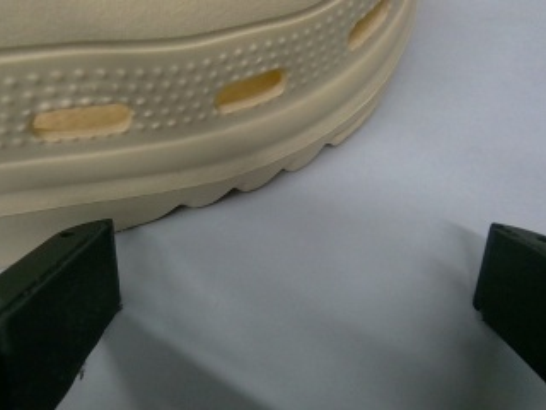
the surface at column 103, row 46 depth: 6.5cm
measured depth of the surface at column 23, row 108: 6.6cm
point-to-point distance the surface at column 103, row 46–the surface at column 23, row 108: 1.9cm
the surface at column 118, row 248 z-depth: 10.4cm
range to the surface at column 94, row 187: 8.5cm
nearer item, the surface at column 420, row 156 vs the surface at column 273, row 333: the surface at column 273, row 333
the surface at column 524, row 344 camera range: 7.3cm
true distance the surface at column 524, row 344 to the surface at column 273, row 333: 5.3cm
